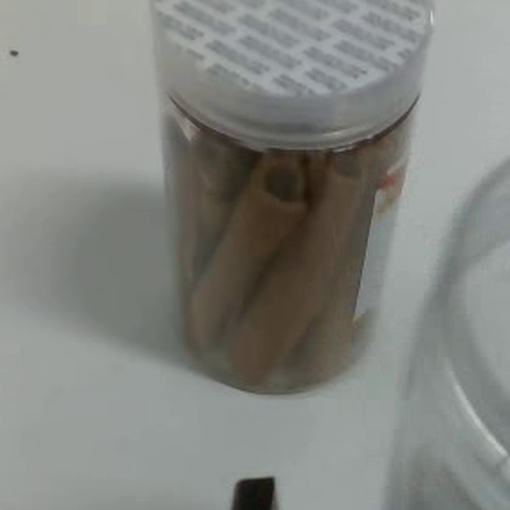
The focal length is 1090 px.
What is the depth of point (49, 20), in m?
0.408
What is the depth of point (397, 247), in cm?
36.3
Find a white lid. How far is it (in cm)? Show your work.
Position in the image: (291, 42)
Endpoints: (155, 43), (428, 43)
Apparent span = 428 - 155 = 273 px
Actual span ≈ 5.9 cm
Depth = focal length × actual span / apparent span = 1090 × 5.9 / 273 = 23.6 cm
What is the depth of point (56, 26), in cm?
40.7
